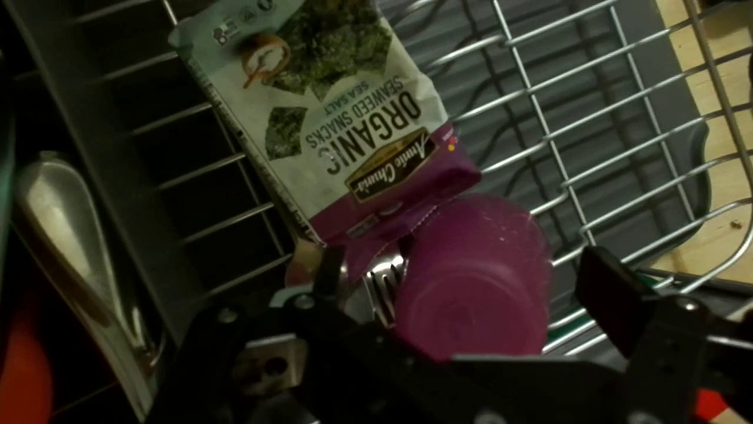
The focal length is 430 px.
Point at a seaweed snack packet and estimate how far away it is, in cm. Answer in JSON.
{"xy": [322, 95], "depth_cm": 19.7}
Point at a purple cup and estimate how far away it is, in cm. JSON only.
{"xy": [472, 302], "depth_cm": 16.0}
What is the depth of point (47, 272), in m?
0.120
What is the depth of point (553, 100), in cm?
29.4
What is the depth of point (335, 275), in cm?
13.1
